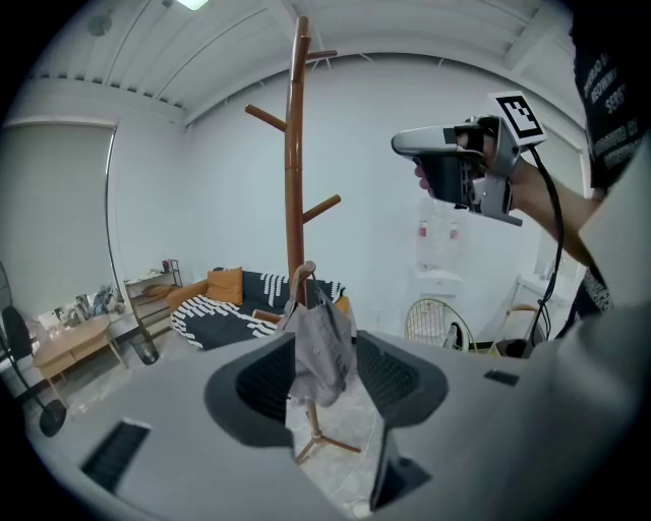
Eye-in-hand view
For the log: distance between the spot at pixel (213,262) and the spot at pixel (220,274) (cm)? No need to be exact. Spell it out. twenty-nine centimetres
Tell me the distance from the viewpoint to the spot at pixel (245,146). Report lengths in cm. No need to be exact. Spell it out. one hundred twenty-seven centimetres
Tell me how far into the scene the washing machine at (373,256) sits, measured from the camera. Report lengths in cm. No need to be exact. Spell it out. not in the image
How far back from the lens is the coat rack at (296,154) (cm)? No need to be exact. Spell it out. twenty-four centimetres
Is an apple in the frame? no
